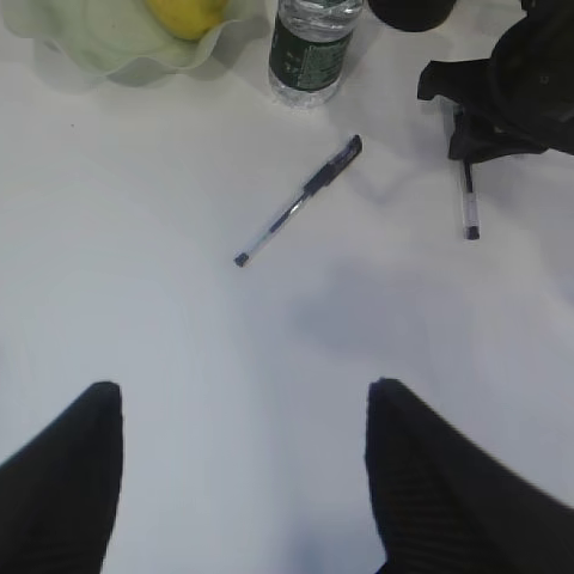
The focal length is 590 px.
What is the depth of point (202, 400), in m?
0.408
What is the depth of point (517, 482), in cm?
8.1
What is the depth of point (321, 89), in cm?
47.5
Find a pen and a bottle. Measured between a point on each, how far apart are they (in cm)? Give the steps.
Pen: pixel (335, 166), depth ≈ 47.2 cm
Bottle: pixel (313, 29), depth ≈ 41.5 cm
Offset in the image plane ≈ 9.0 cm
Depth offset = 47.2 - 41.5 = 5.7 cm
Total distance = √(offset in the image plane² + depth offset²) = √(9.0² + 5.7²) = 10.7 cm
